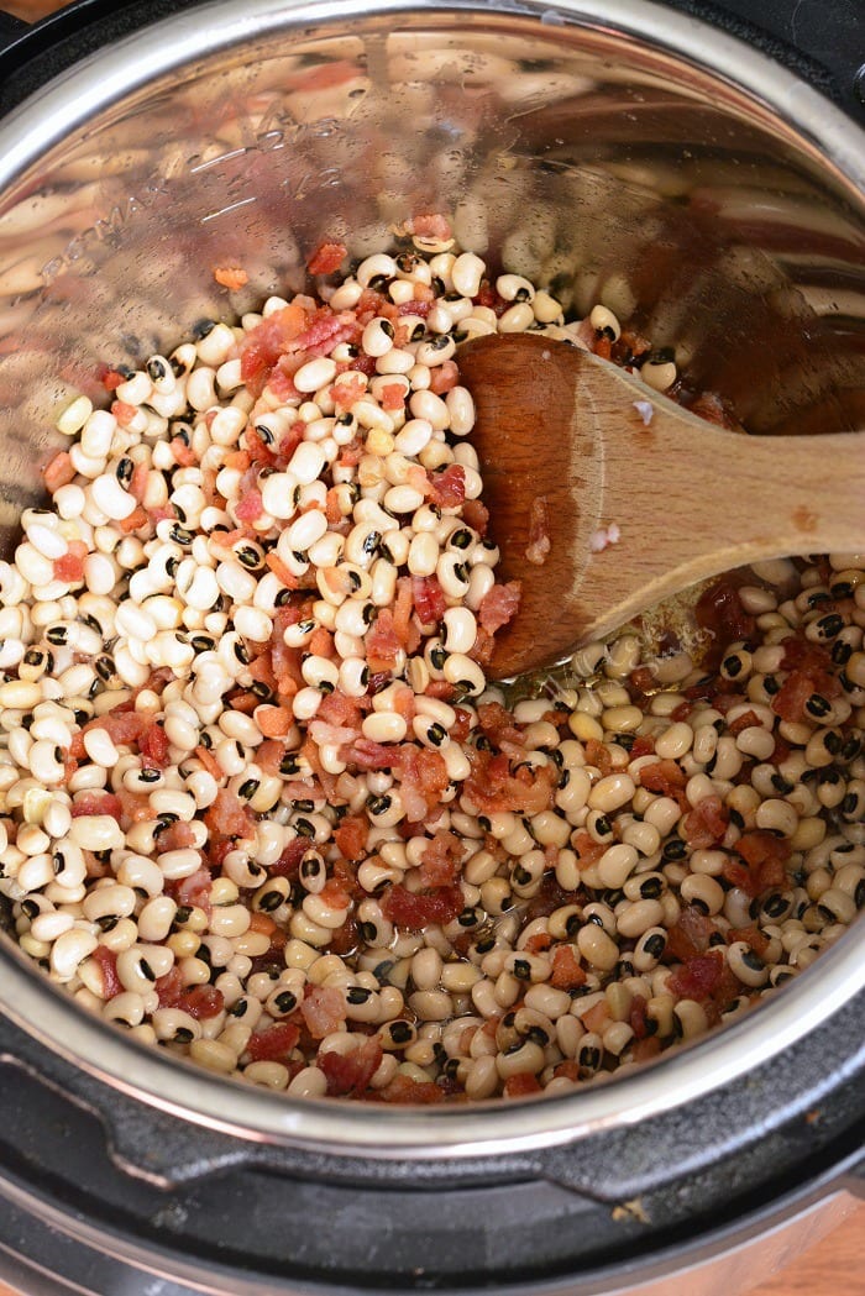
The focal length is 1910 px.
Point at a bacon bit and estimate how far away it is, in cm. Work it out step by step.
Location: (723, 617)
Opposite edges: (717, 664), (723, 578)
Size in the image = √((723 − 717)² + (664 − 578)²) = 86 px
True size ≈ 2.1 cm
Depth = focal length × true size ÷ size in the image = 1910 × 2.1 ÷ 86 = 46.6 cm
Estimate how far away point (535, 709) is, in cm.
46.0
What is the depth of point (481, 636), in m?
0.455
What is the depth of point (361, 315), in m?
0.469
